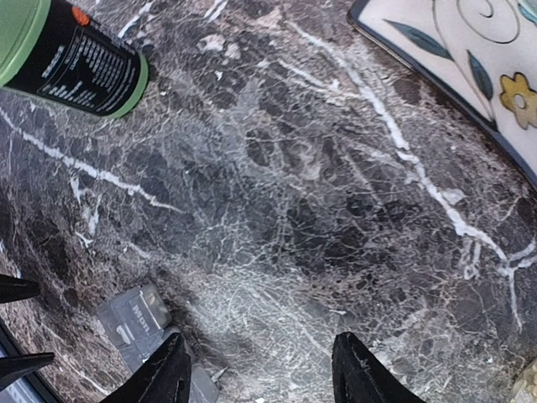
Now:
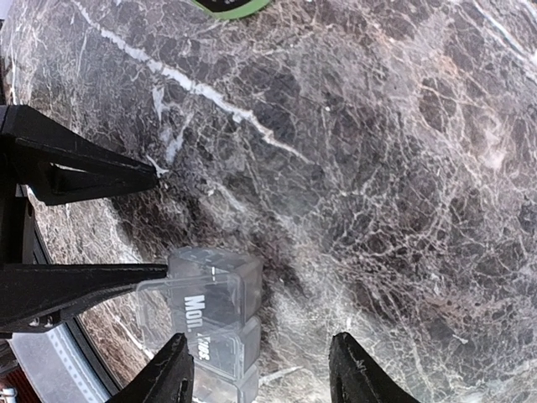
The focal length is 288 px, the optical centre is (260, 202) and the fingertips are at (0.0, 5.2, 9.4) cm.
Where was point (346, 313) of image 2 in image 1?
[241, 314]
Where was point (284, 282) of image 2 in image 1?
[190, 303]
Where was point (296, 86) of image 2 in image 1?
[164, 161]
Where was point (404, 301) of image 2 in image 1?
[279, 294]
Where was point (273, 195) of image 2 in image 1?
[165, 241]
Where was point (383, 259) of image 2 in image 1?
[251, 267]
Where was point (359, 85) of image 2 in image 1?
[204, 149]
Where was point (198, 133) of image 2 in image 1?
[107, 208]
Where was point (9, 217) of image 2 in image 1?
out of view
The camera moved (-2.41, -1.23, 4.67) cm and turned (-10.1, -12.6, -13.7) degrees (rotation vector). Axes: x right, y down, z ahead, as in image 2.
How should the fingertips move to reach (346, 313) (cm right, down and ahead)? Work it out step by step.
Match in image 1: (241, 314)
Lens distortion: too large to triangulate
Depth by eye ~ 11.0 cm
Right of the camera ~ 3.6 cm
Down from the camera ~ 4.6 cm
Offset = (right, down, depth) - fingertips = (3.6, 4.6, 11.0) - (0.0, 5.2, 9.4) = (3.6, -0.6, 1.6) cm
Is that point where the fingertips would close? no
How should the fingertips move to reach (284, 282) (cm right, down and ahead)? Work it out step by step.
Match in image 1: (190, 303)
Lens distortion: small
With the camera's turn undone = (190, 303) rotated by (10.1, 12.6, 13.7) degrees = (241, 236)
Disparity in y = 236 - 282 = -46 px
Pixels from centre = 236 - 202 = 34 px
Depth = (focal length * move down - pixels from centre * move ahead) / disparity = (288 * (-1.23) - 34 * 4.67) / (-46) = (-354.24 - 158.78) / (-46) = -513.02 / (-46) = 11.2 cm
Right of the camera = (x - centre x) * depth / focal length = (284 - 260) * 11.2 / 288 = 0.9 cm
Down from the camera = (y - centre y) * depth / focal length = (282 - 202) * 11.2 / 288 = 3.1 cm
Offset = (right, down, depth) - fingertips = (0.9, 3.1, 11.2) - (0.0, 5.2, 9.4) = (0.9, -2.1, 1.8) cm
Is that point where the fingertips would close? no
